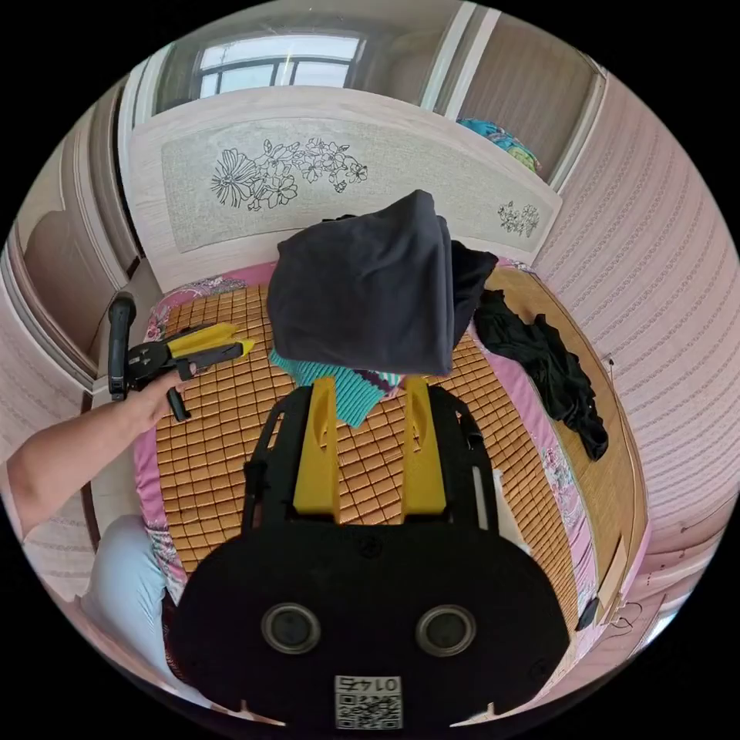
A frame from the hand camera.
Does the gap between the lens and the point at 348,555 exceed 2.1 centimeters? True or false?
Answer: True.
